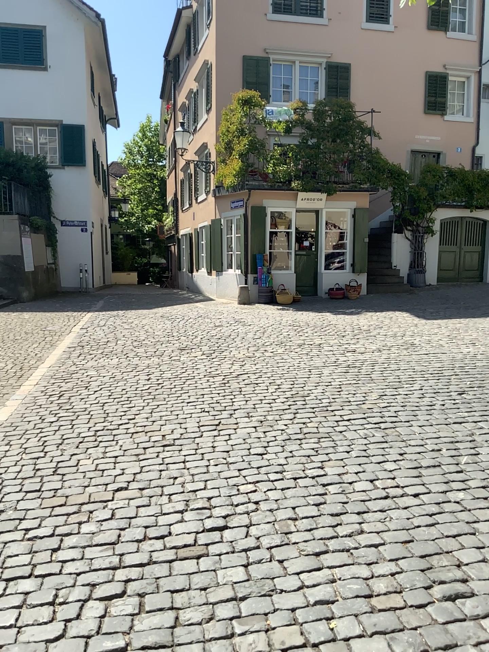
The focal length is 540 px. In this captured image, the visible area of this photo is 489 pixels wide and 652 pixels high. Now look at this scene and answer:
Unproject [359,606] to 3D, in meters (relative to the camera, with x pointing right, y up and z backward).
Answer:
(0.49, -1.22, -2.35)

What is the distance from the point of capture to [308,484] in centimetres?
354

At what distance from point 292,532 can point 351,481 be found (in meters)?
0.75

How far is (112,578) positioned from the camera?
2615 mm

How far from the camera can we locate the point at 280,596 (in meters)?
2.44

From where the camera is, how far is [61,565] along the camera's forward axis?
107 inches

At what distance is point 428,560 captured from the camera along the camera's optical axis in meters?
2.67

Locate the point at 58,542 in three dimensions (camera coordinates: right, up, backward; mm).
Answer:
(-1011, -1182, -2939)

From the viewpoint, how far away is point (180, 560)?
274cm

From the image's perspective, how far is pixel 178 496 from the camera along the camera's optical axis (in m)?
3.46

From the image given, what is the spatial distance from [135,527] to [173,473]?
2.47 feet

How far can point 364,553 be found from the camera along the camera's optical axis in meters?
2.75

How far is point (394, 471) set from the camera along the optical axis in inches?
144

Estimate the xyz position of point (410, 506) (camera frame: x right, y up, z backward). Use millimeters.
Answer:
(971, -1078, -3205)
